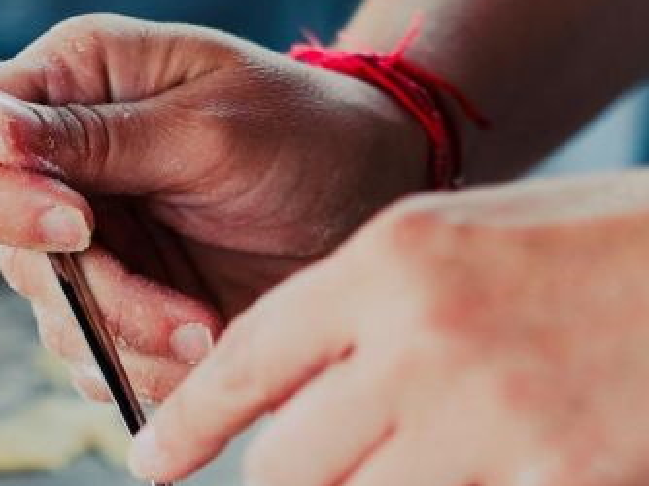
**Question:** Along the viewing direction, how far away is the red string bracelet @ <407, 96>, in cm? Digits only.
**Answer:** 82.5

